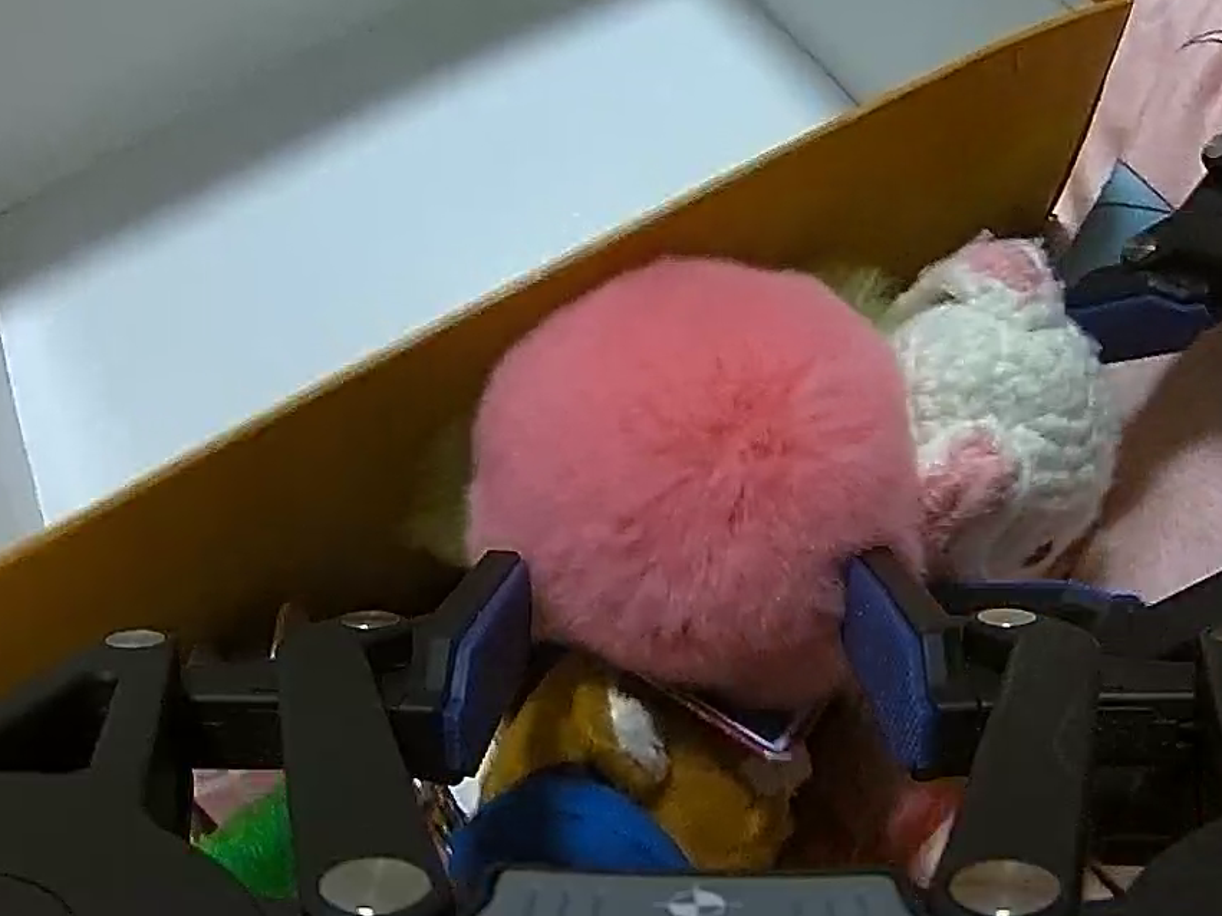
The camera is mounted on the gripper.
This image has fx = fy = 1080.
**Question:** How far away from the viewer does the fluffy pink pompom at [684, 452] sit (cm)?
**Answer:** 15.1 centimeters.

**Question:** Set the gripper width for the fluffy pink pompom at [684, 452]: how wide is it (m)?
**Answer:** 0.071 meters.

